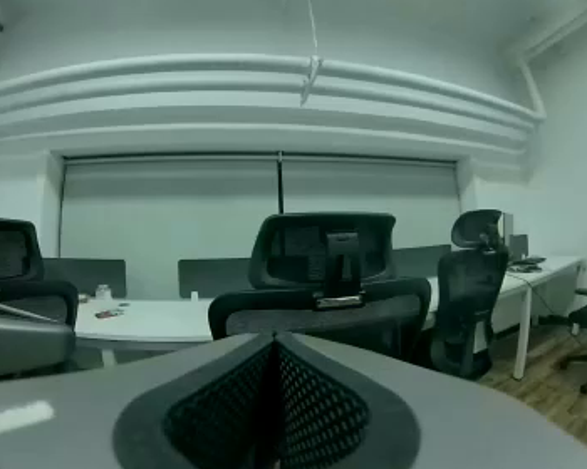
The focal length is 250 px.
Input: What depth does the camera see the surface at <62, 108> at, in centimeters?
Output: Estimated at 129.7 cm.
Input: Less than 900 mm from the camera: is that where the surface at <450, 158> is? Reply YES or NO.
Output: NO
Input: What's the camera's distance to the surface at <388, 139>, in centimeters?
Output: Maybe 189.5 cm.
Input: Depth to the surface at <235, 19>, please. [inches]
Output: Its depth is about 60.9 in.
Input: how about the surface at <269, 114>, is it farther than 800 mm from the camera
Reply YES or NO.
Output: YES
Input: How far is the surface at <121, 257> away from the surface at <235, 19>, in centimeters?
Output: 204.7 cm
